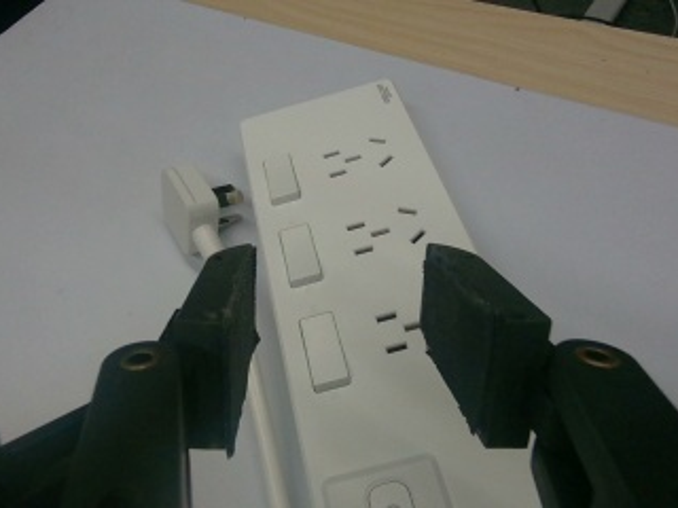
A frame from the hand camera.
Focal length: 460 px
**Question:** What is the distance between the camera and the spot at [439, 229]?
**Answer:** 7.7 inches

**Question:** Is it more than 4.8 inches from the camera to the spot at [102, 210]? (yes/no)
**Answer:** yes

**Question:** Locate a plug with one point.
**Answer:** [195, 208]

